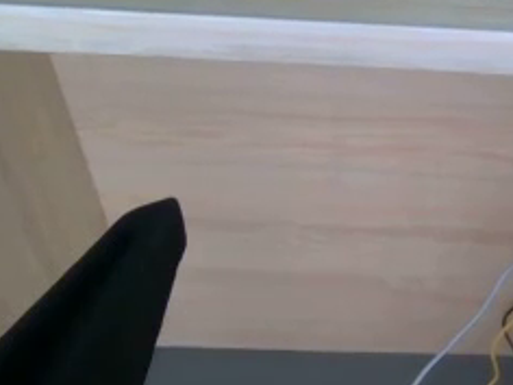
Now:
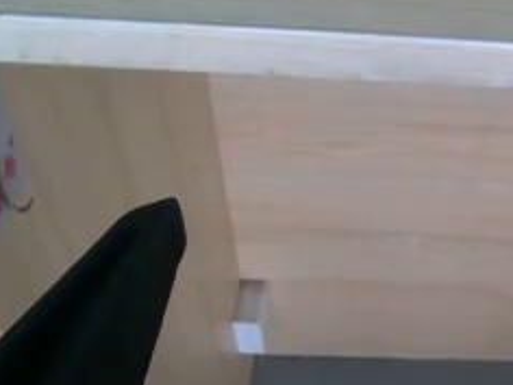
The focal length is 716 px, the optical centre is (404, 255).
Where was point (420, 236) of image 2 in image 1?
[292, 226]
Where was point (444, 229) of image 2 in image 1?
[314, 219]
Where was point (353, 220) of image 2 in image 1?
[222, 211]
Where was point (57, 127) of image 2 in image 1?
out of view
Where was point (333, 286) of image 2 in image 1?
[216, 277]
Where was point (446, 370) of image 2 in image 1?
[339, 362]
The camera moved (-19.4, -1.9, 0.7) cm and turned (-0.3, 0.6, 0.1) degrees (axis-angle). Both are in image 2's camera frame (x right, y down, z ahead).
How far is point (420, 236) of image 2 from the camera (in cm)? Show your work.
Match in image 1: (292, 226)
Lens distortion: small
With the camera's turn undone = (292, 226) rotated by (0.3, -0.6, -0.1) degrees = (284, 222)
Disparity in x = 284 − 420 = -136 px
Pixels from centre = 284 − 404 = -120 px
Depth = (focal length × move right − pixels from centre × move ahead) ÷ disparity = (716 × (-19.4) − (-120) × 0.7) ÷ (-136) = (-13890.4 − (-84)) ÷ (-136) = -13806.4 ÷ (-136) = 101.5 cm
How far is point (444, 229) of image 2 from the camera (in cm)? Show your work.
Match in image 1: (314, 219)
Lens distortion: small
With the camera's turn undone = (314, 219) rotated by (0.3, -0.6, -0.1) degrees = (306, 215)
Disparity in x = 306 − 444 = -138 px
Pixels from centre = 306 − 404 = -98 px
Depth = (focal length × move right − pixels from centre × move ahead) ÷ disparity = (716 × (-19.4) − (-98) × 0.7) ÷ (-138) = (-13890.4 − (-68.6)) ÷ (-138) = -13821.8 ÷ (-138) = 100.2 cm
